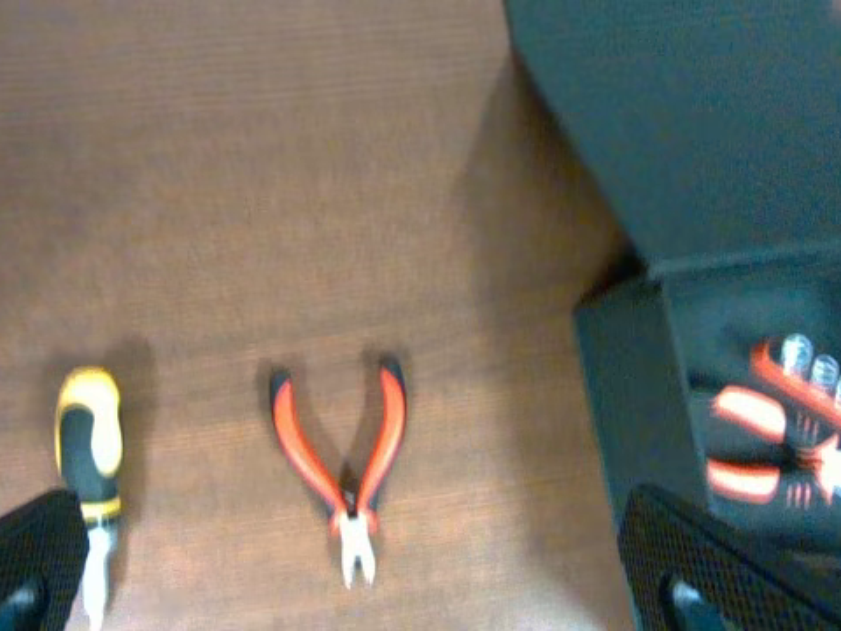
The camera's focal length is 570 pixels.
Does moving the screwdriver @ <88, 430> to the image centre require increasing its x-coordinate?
Yes
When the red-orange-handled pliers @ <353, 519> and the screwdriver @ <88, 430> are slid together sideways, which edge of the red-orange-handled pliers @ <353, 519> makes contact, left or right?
Left
